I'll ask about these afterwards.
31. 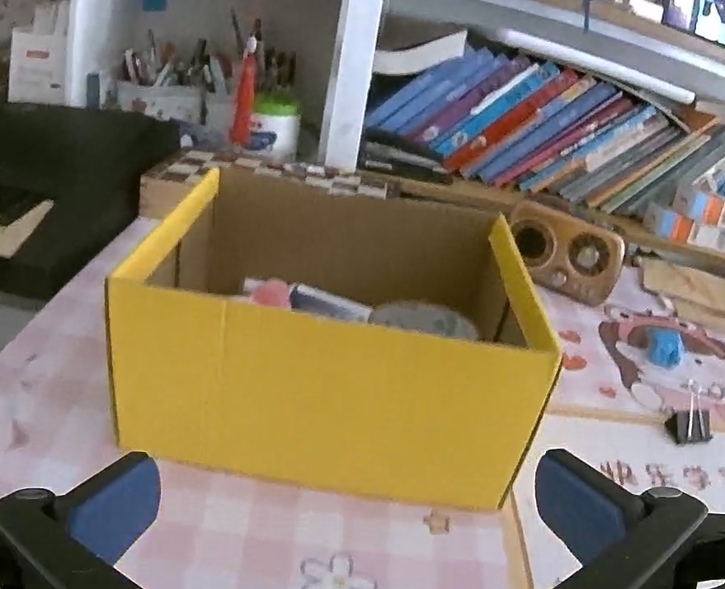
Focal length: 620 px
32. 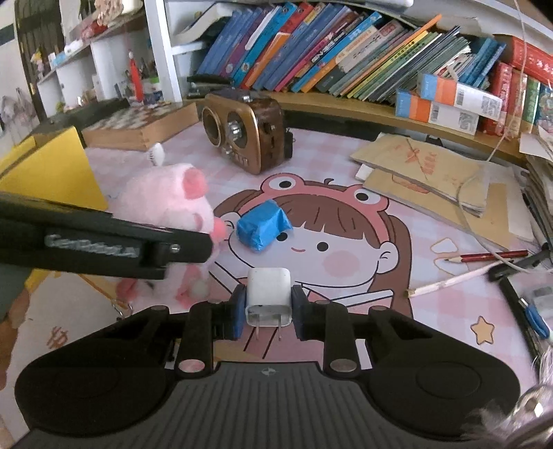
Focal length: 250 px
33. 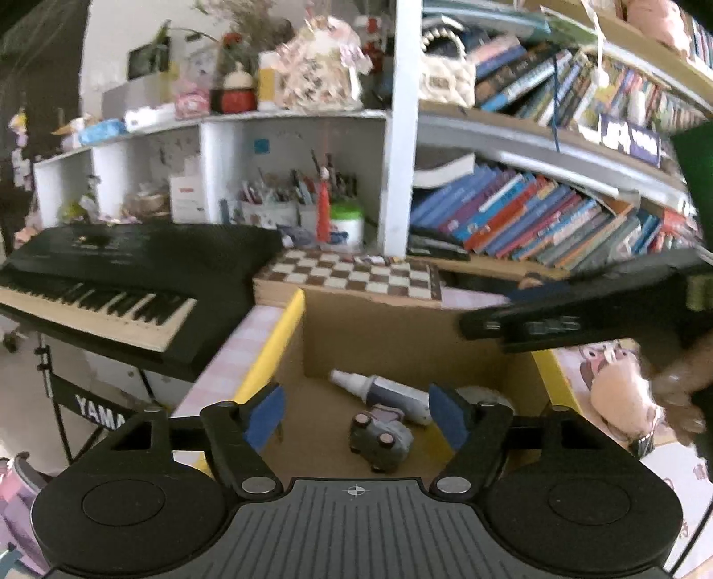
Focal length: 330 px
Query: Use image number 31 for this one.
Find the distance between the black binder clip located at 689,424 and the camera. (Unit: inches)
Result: 17.8
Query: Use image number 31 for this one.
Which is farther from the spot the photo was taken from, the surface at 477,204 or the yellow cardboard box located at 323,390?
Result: surface at 477,204
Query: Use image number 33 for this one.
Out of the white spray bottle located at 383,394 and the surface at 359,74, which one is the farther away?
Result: surface at 359,74
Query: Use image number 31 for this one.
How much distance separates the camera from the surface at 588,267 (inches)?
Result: 25.1
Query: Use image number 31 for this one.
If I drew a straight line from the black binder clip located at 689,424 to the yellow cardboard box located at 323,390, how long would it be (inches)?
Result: 12.9
